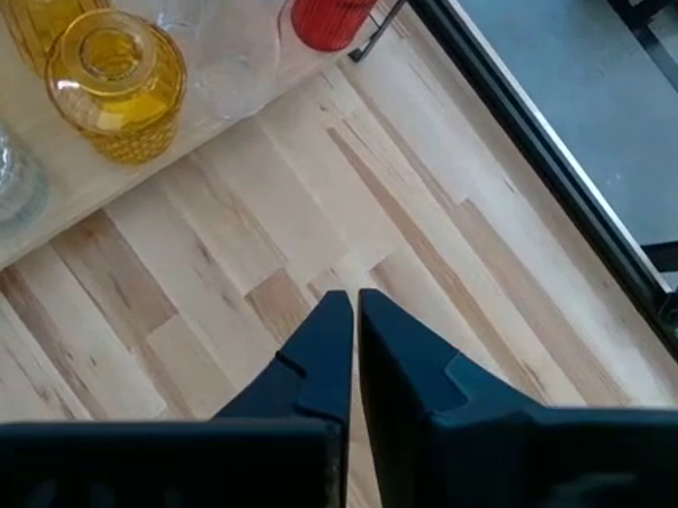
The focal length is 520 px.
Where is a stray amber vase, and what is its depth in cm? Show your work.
Location: (115, 64)
Endpoints: (77, 128), (169, 37)
Apparent span = √((169 - 77)² + (128 - 37)²) = 129 px
Physical span ≈ 7.0 cm
Depth = focal length × physical span / apparent span = 520 × 7.0 / 129 = 28.2 cm
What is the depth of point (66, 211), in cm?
33.2
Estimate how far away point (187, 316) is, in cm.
38.0
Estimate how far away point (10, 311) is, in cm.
35.5
